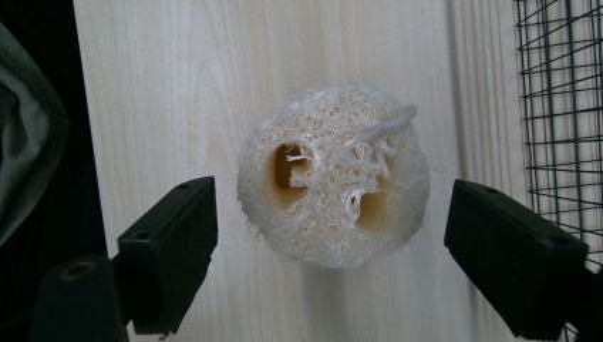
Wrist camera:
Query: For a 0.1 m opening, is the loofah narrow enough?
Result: Yes.
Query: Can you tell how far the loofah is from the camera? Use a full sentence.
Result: Looking through the camera, the loofah is about 0.099 m away.
